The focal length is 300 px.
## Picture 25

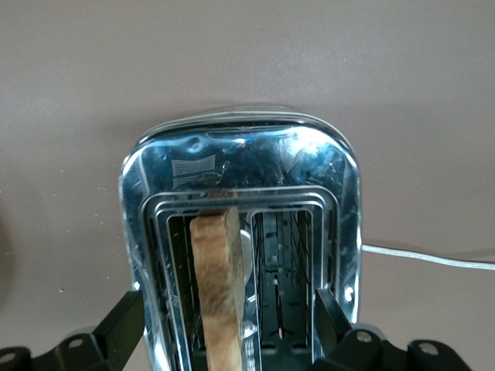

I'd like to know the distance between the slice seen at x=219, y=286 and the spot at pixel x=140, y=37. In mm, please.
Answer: 284
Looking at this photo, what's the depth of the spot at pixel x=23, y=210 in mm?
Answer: 383
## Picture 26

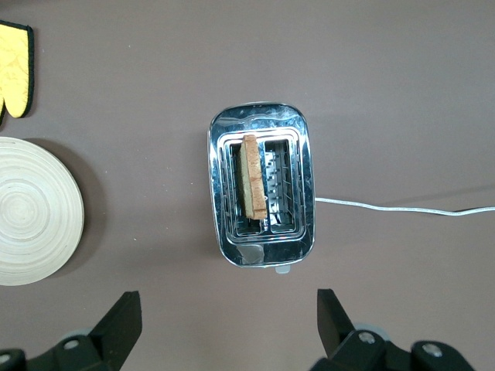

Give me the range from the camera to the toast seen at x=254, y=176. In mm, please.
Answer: 362
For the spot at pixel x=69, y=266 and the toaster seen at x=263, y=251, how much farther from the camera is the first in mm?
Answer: 191
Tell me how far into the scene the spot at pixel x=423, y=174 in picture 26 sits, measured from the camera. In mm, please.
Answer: 623
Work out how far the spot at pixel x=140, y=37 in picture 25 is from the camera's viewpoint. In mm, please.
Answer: 321
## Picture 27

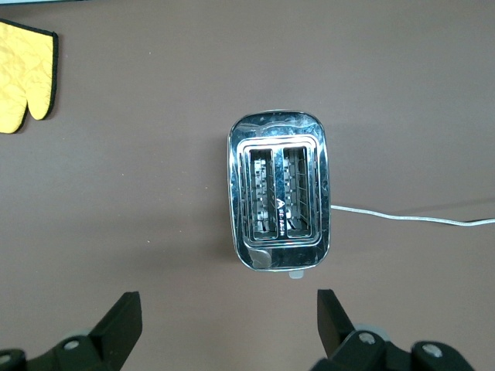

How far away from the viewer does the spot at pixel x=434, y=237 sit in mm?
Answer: 638
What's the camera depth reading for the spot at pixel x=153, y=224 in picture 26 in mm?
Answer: 637
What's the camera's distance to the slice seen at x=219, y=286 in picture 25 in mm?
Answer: 171
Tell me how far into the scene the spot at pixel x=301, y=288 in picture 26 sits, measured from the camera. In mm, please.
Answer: 647
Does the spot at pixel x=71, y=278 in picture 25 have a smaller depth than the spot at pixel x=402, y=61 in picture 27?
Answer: Yes.
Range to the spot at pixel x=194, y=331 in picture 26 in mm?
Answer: 658
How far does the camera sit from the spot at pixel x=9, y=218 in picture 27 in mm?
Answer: 648
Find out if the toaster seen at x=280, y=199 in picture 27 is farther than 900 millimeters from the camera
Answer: No.
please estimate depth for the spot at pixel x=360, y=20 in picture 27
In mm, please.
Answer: 612
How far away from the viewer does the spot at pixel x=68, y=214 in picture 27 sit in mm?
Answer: 646
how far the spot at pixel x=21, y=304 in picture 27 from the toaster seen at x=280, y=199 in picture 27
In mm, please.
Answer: 640
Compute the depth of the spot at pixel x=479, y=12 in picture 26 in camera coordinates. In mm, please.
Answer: 594
